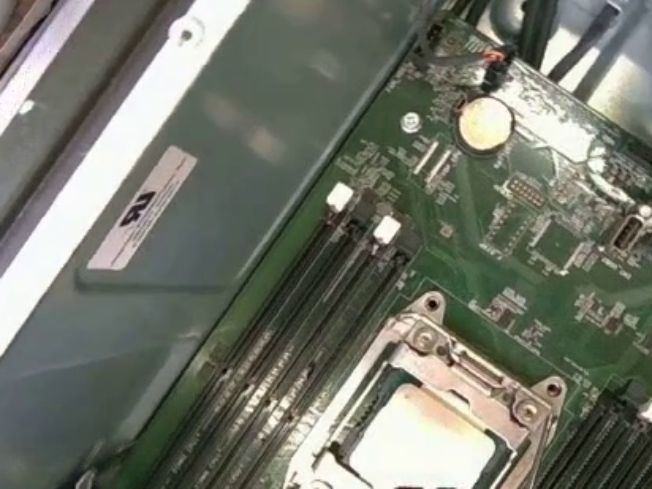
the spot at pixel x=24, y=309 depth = 96 mm
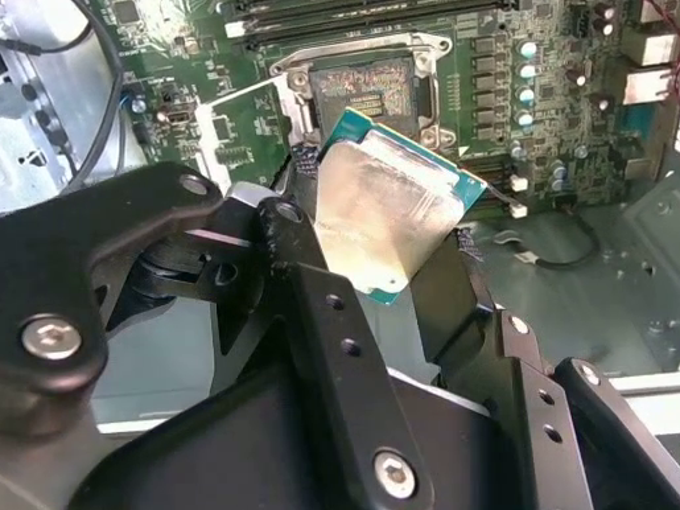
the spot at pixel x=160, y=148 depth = 328 mm
